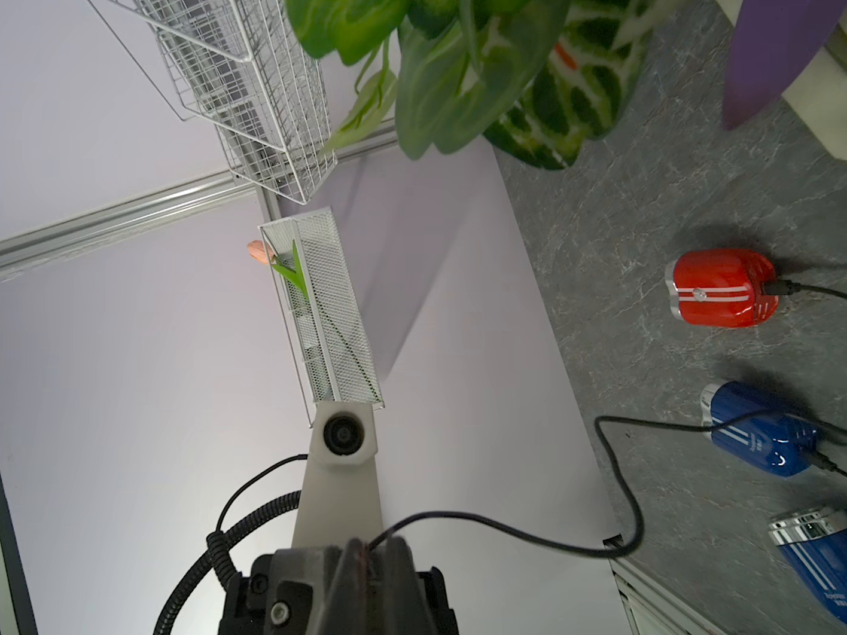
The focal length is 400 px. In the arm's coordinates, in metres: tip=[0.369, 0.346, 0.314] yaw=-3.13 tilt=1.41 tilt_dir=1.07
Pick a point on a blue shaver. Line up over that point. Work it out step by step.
Blue shaver: at (843, 567)
Where the gripper would land: right of the image
Gap right in the image ≈ 0.171 m (measured parallel to the ground, though from here the point appears left of the landing spot)
Gap up in the image ≈ -0.176 m
Image right, in the arm's axes = (cos(yaw), sin(yaw)) = (cos(-3.13), sin(-3.13)) = (-1.000, -0.012)
Image up, in the arm's axes = (-sin(yaw), cos(yaw)) = (0.012, -1.000)
Move = gap right * image right + gap up * image up = 0.171 * (-1.000, -0.012) + (-0.176) * (0.012, -1.000) = (-0.173, 0.174) m
Goal = tip + move = (0.369, 0.346) + (-0.173, 0.174) = (0.196, 0.520) m
Length of the move = sqrt((-0.173)^2 + 0.174^2) = 0.245 m
Already lined up (within 0.02 m)? 0.245 >= 0.02, so no
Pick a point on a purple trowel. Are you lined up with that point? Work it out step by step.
Purple trowel: at (787, 17)
Where the gripper would land: right of the image
Gap right in the image ≈ -0.142 m
Gap up in the image ≈ -0.112 m
Image right, in the arm's axes = (cos(yaw), sin(yaw)) = (cos(-3.13), sin(-3.13)) = (-1.000, -0.012)
Image up, in the arm's axes = (-sin(yaw), cos(yaw)) = (0.012, -1.000)
Move = gap right * image right + gap up * image up = -0.142 * (-1.000, -0.012) + (-0.112) * (0.012, -1.000) = (0.141, 0.114) m
Goal = tip + move = (0.369, 0.346) + (0.141, 0.114) = (0.510, 0.460) m
Length of the move = sqrt(0.141^2 + 0.114^2) = 0.181 m
Lined up (within 0.02 m)? 0.181 >= 0.02, so no
